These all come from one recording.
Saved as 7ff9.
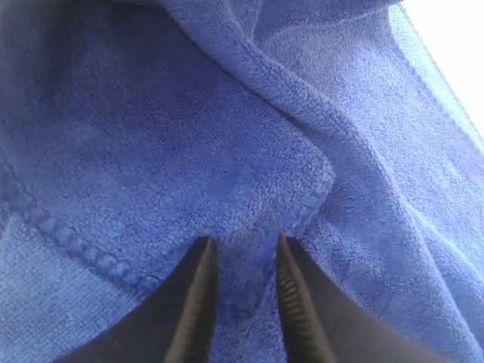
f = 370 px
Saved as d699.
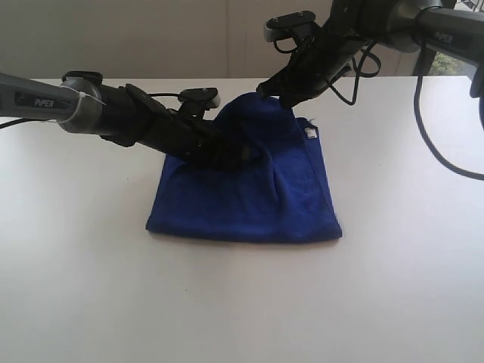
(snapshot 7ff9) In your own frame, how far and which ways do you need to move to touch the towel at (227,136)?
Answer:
0.7 cm to the left, 2.8 cm up and 5.0 cm forward to reach the towel at (227,136).
